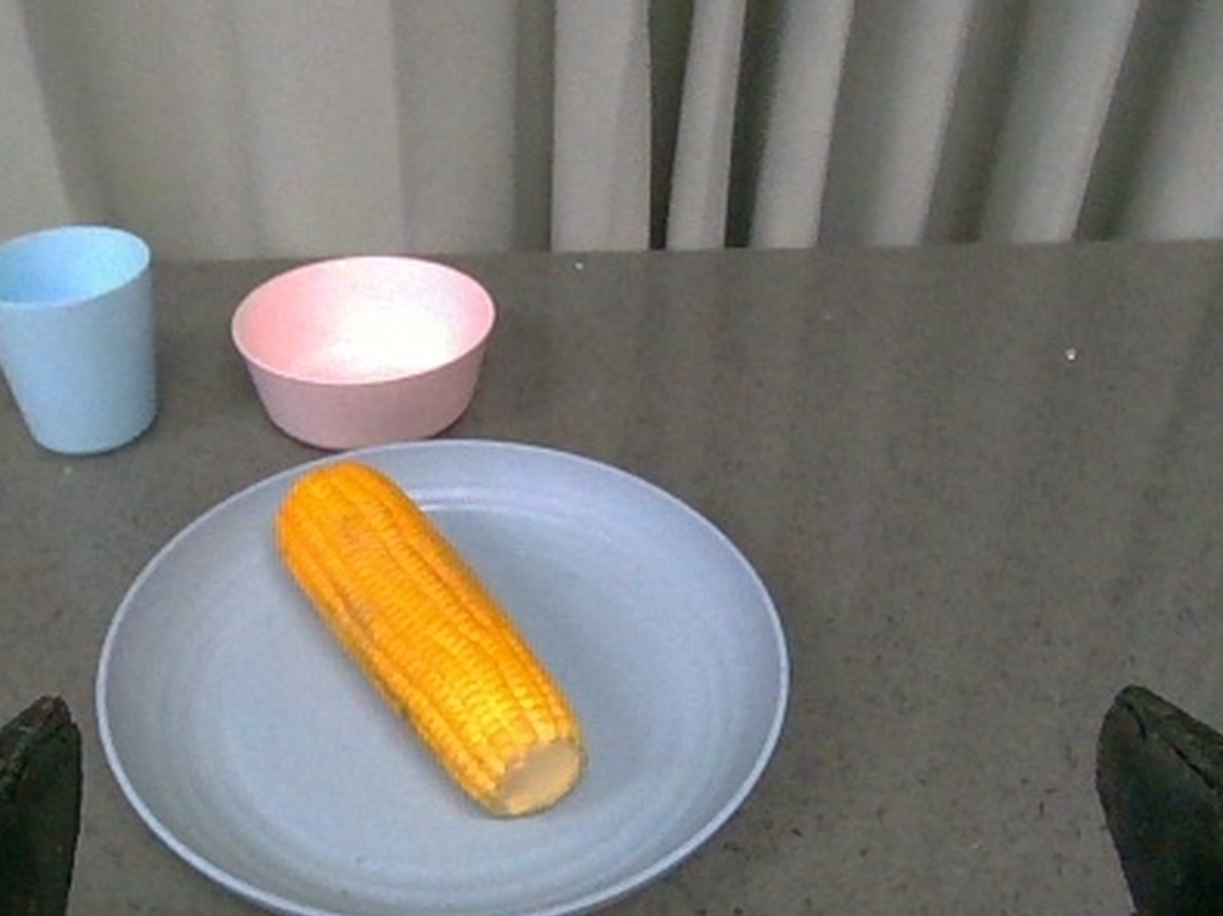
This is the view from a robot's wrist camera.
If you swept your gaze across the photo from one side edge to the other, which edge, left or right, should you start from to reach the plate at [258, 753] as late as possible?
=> right
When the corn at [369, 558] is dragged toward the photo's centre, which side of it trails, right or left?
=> left
